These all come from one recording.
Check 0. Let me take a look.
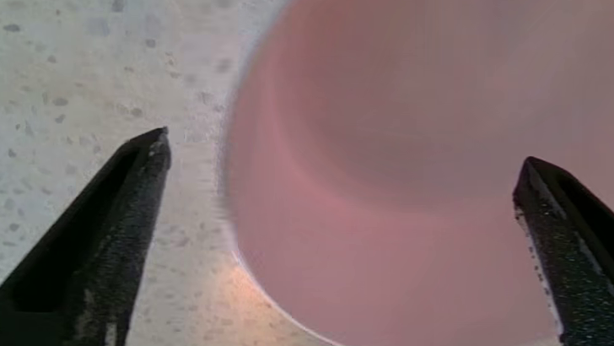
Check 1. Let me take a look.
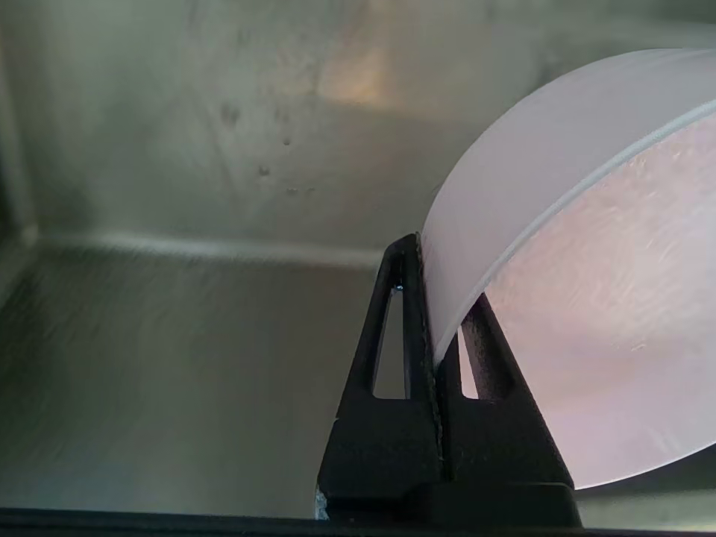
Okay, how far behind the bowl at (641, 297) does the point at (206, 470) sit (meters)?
0.066
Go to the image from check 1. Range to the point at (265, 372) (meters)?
0.277
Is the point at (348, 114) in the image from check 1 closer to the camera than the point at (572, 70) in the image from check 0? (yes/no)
No
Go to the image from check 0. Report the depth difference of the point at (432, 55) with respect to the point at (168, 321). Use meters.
-0.039
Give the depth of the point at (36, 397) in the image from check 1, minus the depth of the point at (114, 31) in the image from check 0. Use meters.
0.115
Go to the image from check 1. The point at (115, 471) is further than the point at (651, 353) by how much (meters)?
0.056
